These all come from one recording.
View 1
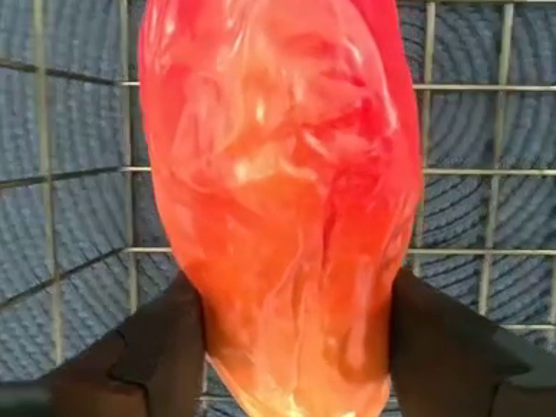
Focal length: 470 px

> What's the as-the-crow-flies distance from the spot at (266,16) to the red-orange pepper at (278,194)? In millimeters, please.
31
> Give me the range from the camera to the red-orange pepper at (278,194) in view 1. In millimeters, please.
85
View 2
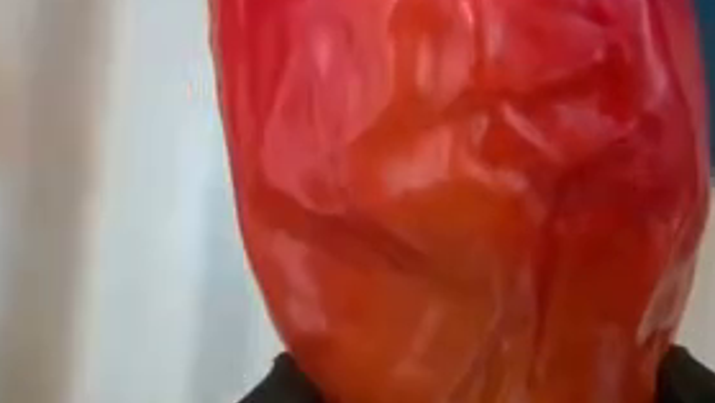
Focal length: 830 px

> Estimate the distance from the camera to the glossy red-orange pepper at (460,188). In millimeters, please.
80
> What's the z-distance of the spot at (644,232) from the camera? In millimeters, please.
84
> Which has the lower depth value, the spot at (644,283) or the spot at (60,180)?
spot at (644,283)
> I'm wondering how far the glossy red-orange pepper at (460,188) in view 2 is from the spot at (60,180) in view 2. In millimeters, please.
254
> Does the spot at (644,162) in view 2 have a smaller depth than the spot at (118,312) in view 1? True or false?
true
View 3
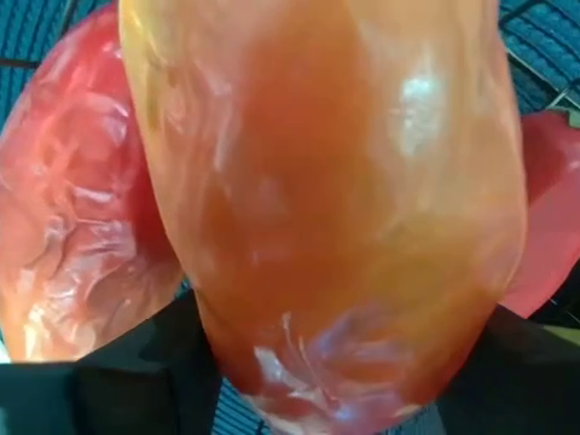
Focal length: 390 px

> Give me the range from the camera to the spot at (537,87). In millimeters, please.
121
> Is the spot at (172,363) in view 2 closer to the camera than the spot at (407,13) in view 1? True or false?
false
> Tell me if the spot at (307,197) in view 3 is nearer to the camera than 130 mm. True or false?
true
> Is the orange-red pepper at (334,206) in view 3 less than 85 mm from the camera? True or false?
true
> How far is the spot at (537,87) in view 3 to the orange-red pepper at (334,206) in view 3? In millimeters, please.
99
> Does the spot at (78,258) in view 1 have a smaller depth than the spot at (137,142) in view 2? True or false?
true
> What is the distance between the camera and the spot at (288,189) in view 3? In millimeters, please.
61
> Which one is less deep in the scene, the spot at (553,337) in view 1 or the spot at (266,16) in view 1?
spot at (266,16) in view 1
